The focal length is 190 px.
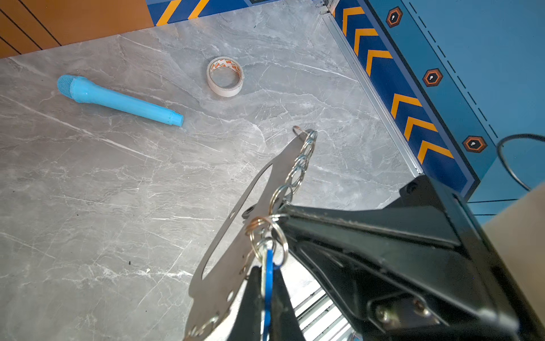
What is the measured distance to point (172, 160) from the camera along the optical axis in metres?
0.43

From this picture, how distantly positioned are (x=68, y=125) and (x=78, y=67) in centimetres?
13.1

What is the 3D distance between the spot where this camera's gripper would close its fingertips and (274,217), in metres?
0.03

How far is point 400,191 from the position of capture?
0.13 m

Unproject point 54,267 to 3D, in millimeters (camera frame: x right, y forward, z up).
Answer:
(-380, 343, -168)

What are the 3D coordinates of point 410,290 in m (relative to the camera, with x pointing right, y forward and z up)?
(0.058, 0.077, -0.046)

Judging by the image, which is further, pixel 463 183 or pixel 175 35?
pixel 463 183

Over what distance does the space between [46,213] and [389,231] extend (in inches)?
21.41

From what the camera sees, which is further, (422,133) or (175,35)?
(422,133)

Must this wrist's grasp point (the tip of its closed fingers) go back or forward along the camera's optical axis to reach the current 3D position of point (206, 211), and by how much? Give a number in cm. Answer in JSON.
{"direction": "forward", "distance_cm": 32.7}

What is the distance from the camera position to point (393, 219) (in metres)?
0.09

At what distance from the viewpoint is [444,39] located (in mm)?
481

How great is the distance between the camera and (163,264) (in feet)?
1.25

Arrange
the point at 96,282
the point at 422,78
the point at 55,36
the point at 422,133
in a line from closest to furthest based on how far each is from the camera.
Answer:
the point at 96,282 < the point at 55,36 < the point at 422,78 < the point at 422,133

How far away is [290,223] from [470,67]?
657 mm

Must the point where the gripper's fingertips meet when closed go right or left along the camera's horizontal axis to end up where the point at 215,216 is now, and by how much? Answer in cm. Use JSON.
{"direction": "left", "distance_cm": 11.1}

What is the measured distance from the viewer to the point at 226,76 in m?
0.51

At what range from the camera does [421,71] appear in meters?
0.55

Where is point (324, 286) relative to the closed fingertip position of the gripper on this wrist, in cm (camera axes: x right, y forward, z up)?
(3.3, 1.2, -1.1)

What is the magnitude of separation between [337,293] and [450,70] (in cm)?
65.7

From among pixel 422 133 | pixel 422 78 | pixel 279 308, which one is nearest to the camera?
pixel 279 308

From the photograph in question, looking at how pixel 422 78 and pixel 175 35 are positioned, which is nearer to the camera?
pixel 175 35

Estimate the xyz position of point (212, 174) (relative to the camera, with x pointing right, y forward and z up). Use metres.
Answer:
(-0.123, 0.441, -0.016)

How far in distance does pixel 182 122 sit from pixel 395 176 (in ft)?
1.95

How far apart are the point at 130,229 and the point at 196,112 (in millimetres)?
276

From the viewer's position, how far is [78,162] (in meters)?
0.39

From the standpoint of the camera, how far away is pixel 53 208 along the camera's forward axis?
36.2 cm
